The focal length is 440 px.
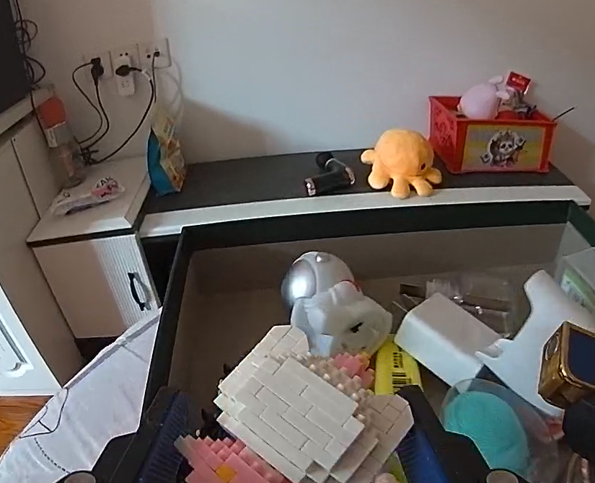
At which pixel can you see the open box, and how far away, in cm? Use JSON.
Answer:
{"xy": [167, 326], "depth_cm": 21.1}

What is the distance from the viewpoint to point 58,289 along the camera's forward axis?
105.3 cm

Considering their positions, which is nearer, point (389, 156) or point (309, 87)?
point (389, 156)

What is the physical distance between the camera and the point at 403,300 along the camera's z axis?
0.867 ft

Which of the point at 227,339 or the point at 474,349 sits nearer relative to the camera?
the point at 474,349

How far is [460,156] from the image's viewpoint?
3.699 ft

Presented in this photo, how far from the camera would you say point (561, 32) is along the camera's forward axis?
44.60 inches

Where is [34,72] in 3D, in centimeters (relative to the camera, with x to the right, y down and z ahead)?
(-77.0, -52.1, 108.4)

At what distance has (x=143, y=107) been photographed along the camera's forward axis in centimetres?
117.6

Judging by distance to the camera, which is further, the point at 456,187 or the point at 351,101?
the point at 351,101

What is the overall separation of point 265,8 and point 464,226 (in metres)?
1.03

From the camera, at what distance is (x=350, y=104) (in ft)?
4.10

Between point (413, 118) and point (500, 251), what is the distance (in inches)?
42.21

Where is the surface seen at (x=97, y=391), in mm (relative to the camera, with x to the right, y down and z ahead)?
(-121, 88, 237)

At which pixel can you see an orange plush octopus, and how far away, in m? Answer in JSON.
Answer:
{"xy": [402, 161], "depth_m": 1.039}

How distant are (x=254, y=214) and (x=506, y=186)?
66.0 cm

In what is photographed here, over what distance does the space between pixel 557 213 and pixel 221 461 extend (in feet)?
0.98

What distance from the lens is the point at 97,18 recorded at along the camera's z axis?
3.401ft

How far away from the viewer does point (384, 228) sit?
28.7 cm
